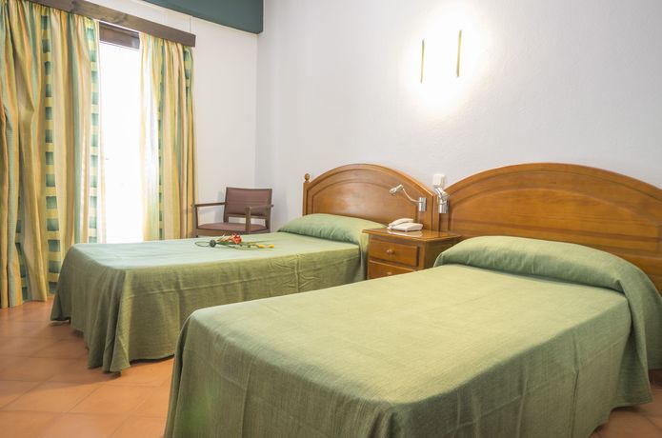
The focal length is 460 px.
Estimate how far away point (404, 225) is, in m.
3.203
